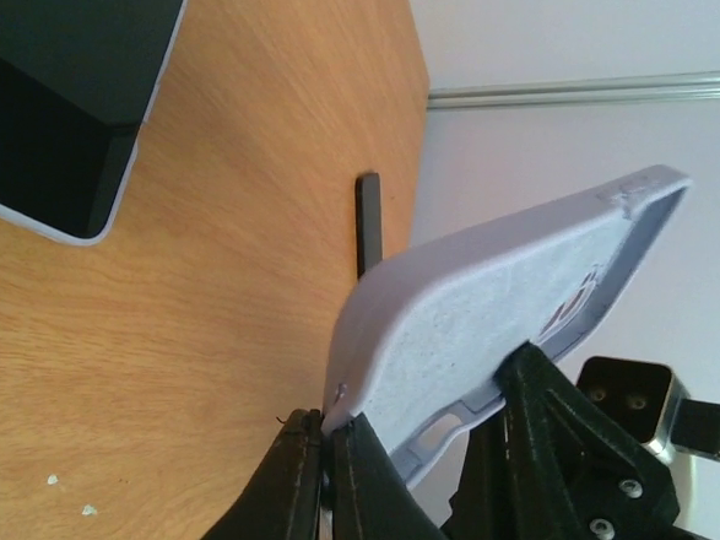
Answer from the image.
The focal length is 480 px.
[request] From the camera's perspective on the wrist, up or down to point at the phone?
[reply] In the picture, up.
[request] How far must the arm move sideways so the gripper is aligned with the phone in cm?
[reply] Maybe 10.2 cm left.
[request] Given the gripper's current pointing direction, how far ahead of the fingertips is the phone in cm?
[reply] Still 11.6 cm.
